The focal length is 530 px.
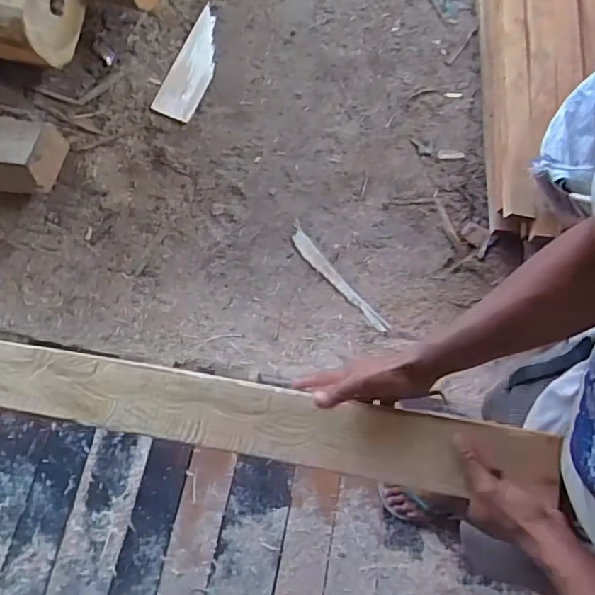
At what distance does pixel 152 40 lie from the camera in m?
1.857

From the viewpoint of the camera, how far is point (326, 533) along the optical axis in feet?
4.604

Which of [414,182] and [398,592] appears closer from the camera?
[398,592]

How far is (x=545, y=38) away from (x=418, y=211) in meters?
0.688

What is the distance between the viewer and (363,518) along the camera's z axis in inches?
55.70

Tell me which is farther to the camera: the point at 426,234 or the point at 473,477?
the point at 426,234

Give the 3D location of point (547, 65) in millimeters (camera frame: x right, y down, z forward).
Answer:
(793, -737, 1679)

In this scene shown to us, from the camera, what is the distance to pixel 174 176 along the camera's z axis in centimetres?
180.8

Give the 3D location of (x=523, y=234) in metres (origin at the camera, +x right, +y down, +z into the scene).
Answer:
(0.666, -0.185, 1.560)

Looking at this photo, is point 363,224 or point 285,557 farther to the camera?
point 363,224

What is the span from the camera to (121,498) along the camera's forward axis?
4.838 feet

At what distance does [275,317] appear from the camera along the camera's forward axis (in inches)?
64.76

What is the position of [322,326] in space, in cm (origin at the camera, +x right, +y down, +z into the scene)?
(7.8, 8.9, 163.3)

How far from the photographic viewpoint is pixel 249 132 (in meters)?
1.789

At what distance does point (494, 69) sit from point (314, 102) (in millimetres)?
593

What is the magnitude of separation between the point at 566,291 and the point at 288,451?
1.128 feet

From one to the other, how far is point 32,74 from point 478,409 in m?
1.709

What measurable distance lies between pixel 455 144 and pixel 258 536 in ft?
4.466

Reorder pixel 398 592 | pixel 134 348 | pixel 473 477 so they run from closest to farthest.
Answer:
1. pixel 473 477
2. pixel 398 592
3. pixel 134 348

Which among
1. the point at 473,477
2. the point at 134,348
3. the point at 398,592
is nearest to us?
the point at 473,477

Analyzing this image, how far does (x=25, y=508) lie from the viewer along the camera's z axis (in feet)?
4.817

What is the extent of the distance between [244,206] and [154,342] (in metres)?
0.527

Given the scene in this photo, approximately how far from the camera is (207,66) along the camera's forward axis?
1.835 metres
